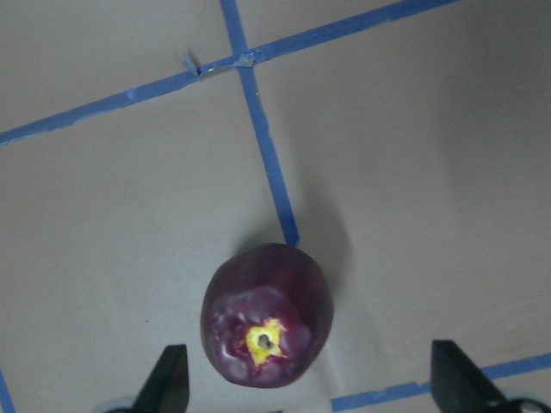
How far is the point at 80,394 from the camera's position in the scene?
289 mm

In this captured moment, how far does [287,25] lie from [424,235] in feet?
0.516

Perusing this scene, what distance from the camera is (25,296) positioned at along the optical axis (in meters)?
0.285

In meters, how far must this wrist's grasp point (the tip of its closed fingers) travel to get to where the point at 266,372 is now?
0.058

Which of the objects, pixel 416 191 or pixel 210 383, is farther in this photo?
pixel 210 383

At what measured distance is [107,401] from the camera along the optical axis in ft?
0.943

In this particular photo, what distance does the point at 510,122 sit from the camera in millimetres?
242

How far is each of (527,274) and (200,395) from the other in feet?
0.758

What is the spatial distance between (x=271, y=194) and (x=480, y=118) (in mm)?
137

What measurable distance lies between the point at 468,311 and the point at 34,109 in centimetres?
31.6

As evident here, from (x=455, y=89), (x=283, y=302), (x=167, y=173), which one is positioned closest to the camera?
(x=283, y=302)

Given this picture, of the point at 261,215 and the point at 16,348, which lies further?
the point at 16,348

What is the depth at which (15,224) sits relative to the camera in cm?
28.0

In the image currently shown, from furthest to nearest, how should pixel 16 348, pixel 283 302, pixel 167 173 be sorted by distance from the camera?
pixel 16 348 > pixel 167 173 > pixel 283 302

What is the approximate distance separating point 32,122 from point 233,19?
153 mm

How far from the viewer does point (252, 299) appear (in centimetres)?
20.6

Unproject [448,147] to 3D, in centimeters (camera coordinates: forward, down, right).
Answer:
(24.7, -3.6, 10.6)

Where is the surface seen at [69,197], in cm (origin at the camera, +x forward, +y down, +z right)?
(27.4, -0.6, -14.2)

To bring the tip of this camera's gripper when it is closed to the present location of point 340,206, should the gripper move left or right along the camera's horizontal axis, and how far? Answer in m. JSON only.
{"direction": "right", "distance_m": 0.029}

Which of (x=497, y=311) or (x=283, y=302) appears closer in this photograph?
(x=283, y=302)

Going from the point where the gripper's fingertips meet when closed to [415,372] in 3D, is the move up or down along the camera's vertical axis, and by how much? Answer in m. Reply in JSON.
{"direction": "down", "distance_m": 0.052}

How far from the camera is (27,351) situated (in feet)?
0.950

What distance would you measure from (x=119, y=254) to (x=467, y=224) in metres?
0.230

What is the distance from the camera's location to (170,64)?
0.845 feet

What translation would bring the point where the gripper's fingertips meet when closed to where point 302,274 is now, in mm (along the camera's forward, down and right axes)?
(59, -20, 2)

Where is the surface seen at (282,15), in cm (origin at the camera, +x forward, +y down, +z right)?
(24.8, -11.8, 0.3)

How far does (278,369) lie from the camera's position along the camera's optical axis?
20.6 centimetres
